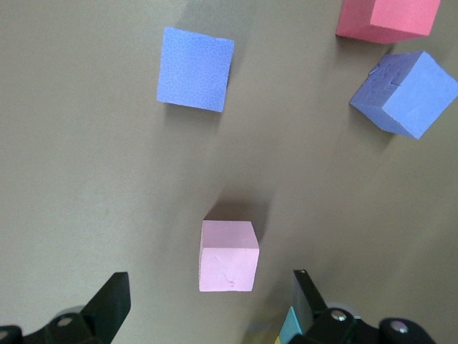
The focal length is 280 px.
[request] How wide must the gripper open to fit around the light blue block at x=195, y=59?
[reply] 56mm.
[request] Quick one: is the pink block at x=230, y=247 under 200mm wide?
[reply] Yes.
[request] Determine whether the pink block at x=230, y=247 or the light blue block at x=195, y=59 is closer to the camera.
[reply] The light blue block.
